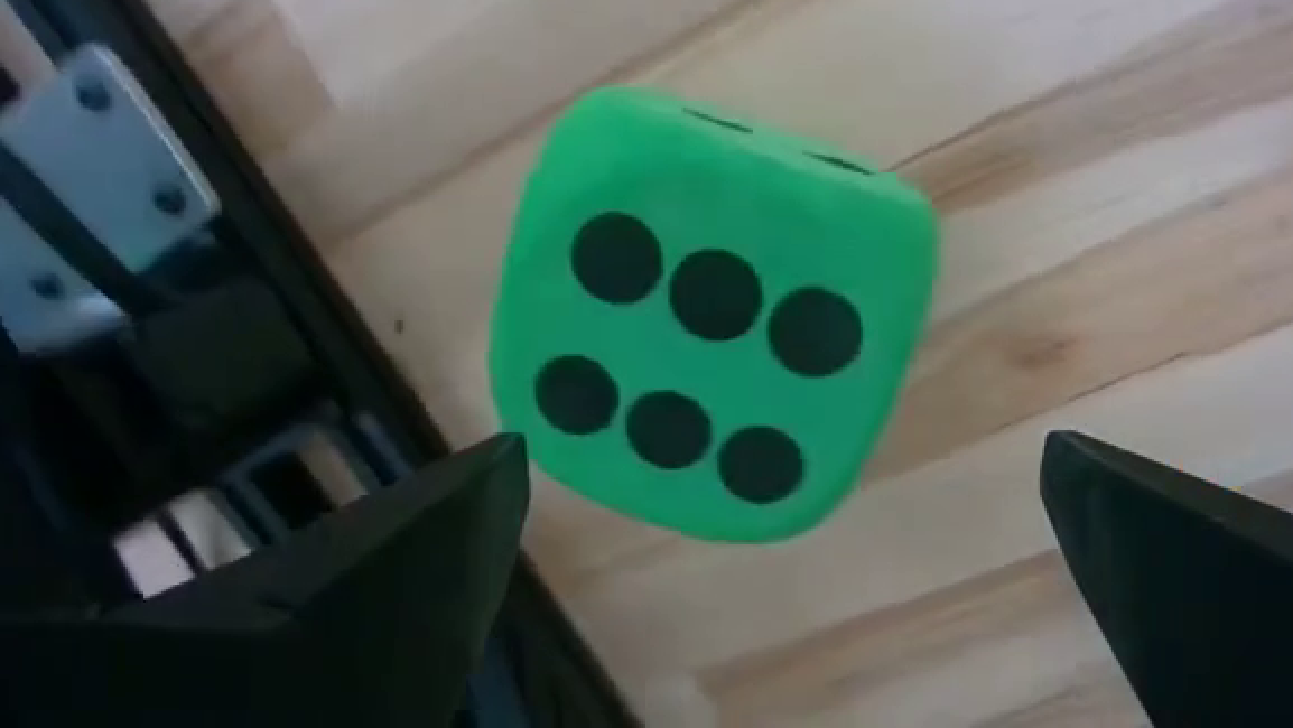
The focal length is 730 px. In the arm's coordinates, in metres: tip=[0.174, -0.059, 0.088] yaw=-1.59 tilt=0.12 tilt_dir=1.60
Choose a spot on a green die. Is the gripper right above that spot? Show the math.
Green die: at (720, 269)
Spot straight below the gripper: (796, 385)
Offset right in the picture ≈ -0.014 m
Offset up in the picture ≈ 0.021 m
Picture right, in the arm's axes = (cos(yaw), sin(yaw)) = (cos(-1.59), sin(-1.59)) = (-0.019, -1.000)
Picture up, in the arm's axes = (-sin(yaw), cos(yaw)) = (1.000, -0.019)
Move = offset right * picture right + offset up * picture up = -0.014 * (-0.019, -1.000) + 0.021 * (1.000, -0.019) = (0.021, 0.014) m
Target = tip + move = (0.174, -0.059) + (0.021, 0.014) = (0.195, -0.045) m
Distance to move = sqrt(0.021^2 + 0.014^2) = 0.025 m
Lined up (within 0.02 m)? 0.025 >= 0.02, so no
